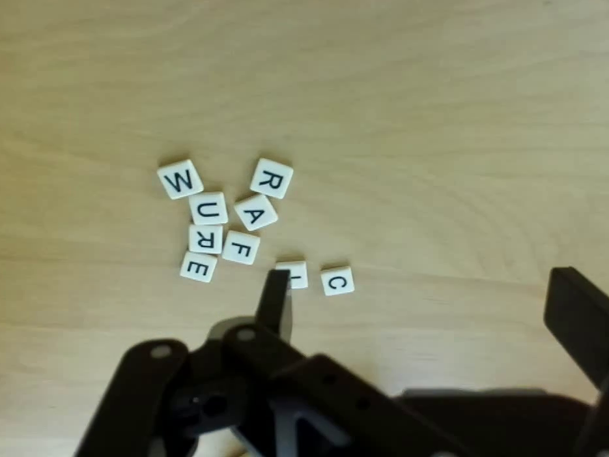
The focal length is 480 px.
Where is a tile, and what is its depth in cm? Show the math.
Location: (240, 247)
Opposite edges: (224, 243), (256, 252)
Apparent span = sqrt((256 - 224)**2 + (252 - 243)**2) = 33 px
Actual span ~ 1.9 cm
Distance from the camera = focal length * actual span / apparent span = 480 * 1.9 / 33 = 27.6 cm
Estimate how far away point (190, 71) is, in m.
0.225
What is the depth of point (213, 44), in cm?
21.9
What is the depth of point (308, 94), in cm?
23.5
